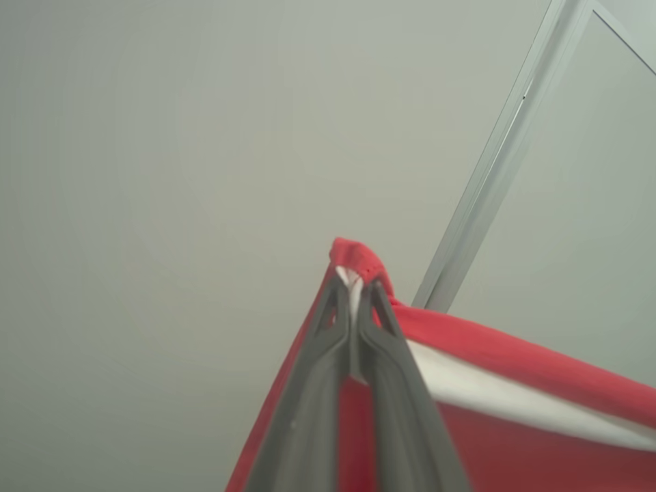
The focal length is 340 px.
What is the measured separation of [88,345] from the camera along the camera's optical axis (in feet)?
1.392

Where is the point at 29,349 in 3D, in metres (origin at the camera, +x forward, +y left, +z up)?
(0.406, 0.350, -0.122)

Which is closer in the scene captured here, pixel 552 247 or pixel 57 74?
pixel 57 74

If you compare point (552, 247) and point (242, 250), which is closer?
point (242, 250)

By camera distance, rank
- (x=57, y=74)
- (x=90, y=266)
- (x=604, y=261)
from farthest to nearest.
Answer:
(x=604, y=261) > (x=90, y=266) > (x=57, y=74)

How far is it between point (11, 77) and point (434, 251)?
0.538 metres

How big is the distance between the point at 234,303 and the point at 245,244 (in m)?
0.082

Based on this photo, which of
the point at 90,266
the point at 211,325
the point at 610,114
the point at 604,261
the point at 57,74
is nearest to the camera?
the point at 57,74

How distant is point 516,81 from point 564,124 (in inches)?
4.80

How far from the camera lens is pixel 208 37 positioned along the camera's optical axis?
0.375 meters

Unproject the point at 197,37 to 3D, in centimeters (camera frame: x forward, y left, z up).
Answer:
(37.2, 13.7, 22.0)

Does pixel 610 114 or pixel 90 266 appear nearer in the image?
pixel 90 266

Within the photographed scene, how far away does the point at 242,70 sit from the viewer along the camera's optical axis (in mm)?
394

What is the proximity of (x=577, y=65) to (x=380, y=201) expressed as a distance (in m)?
0.380

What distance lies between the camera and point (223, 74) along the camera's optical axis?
39.0cm

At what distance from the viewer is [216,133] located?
40.9 cm

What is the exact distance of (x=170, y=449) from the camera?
0.476m

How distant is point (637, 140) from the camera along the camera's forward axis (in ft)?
1.814

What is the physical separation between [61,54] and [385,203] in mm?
395

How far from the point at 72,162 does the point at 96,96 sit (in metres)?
0.074

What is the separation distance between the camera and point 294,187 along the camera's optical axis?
1.489ft

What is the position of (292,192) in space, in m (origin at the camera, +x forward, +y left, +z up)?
(0.455, 0.046, 0.071)

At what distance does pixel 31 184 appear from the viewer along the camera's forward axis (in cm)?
37.2
